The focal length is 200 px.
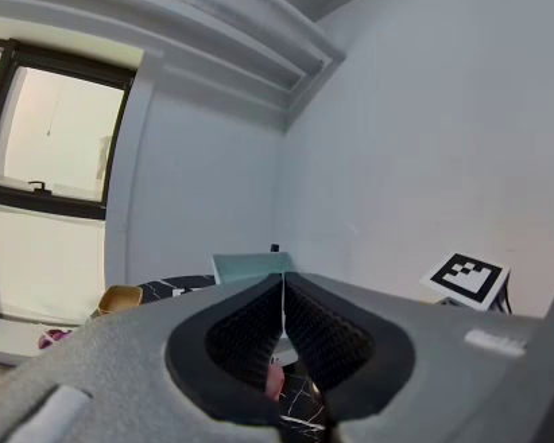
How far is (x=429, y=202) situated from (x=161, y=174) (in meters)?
1.284

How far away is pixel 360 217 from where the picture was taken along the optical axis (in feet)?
3.162

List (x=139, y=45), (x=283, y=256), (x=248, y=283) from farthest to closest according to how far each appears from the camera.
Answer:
(x=139, y=45)
(x=283, y=256)
(x=248, y=283)

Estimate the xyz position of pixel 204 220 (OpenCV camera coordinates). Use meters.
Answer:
(-0.427, 0.001, 1.180)

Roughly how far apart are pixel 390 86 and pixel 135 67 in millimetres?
1511

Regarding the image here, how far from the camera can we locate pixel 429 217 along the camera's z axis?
711 mm

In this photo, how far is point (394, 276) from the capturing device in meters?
0.835

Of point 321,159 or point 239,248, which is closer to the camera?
point 321,159

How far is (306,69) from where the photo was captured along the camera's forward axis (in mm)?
1144

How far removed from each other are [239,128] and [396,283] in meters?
1.227

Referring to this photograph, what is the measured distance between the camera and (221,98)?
1.090 meters

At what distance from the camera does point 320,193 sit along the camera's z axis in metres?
1.162

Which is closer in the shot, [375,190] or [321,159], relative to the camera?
[375,190]

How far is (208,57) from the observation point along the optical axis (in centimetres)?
96.9

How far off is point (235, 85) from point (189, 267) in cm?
117.4

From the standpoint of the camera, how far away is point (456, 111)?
568 mm

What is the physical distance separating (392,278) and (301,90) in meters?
1.342

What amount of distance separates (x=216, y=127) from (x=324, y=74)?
80.6cm

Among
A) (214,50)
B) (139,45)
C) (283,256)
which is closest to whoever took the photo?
(283,256)

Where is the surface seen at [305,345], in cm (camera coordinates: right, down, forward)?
(1.3, 6.2, 9.7)

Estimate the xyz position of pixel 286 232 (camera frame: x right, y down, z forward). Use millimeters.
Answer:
(63, 74, 1390)

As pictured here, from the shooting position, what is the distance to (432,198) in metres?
0.697

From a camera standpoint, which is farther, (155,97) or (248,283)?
(155,97)
